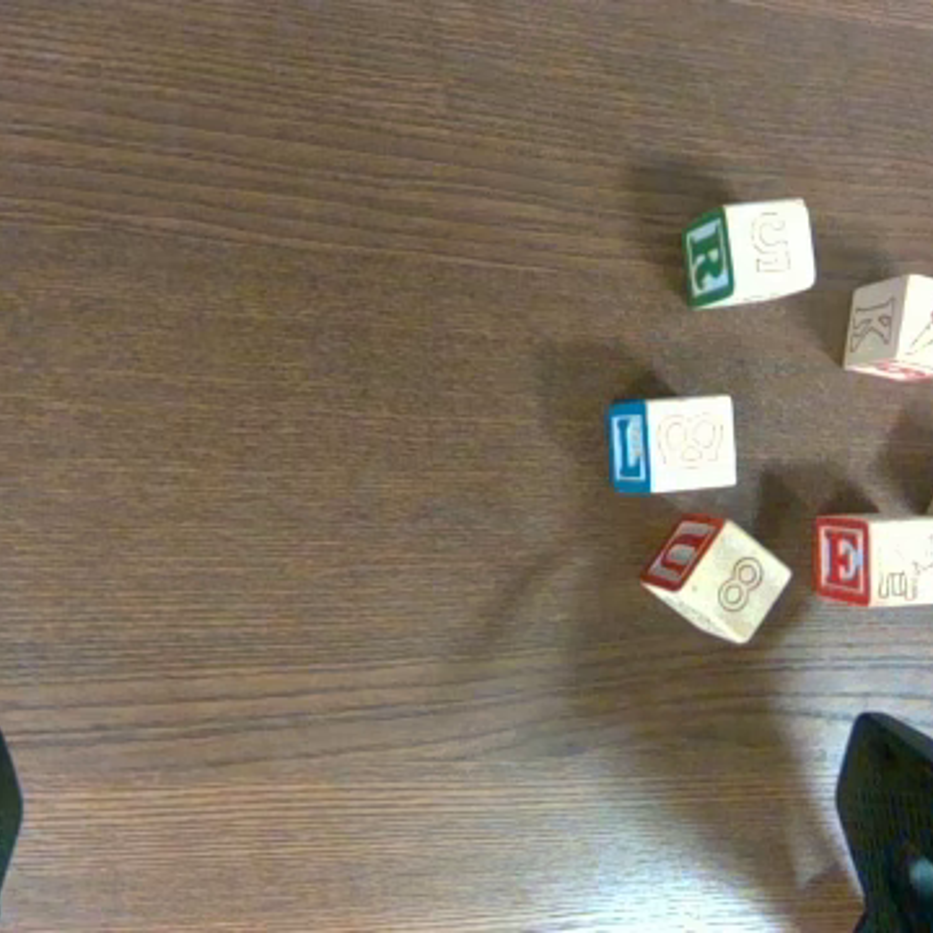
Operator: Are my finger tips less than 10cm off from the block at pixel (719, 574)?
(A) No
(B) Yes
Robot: (A) No
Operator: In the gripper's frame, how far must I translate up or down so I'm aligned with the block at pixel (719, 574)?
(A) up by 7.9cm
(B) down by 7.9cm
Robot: (B) down by 7.9cm
